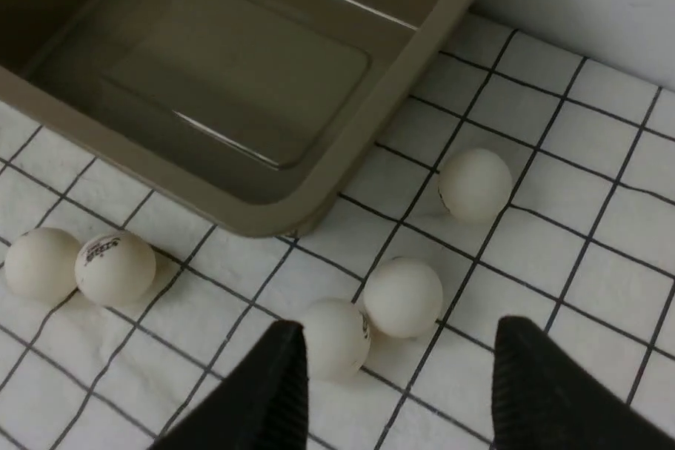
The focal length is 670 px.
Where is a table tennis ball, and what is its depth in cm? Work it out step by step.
Location: (475, 182)
Endpoints: (464, 151), (487, 221)
Apparent size = √((487 - 464)² + (221 - 151)²) = 74 px
True size ≈ 4.1 cm
Distance from the camera = focal length × true size / apparent size = 670 × 4.1 / 74 = 37.1 cm
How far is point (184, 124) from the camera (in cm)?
42.9
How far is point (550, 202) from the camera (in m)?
0.39
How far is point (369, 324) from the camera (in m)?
0.36
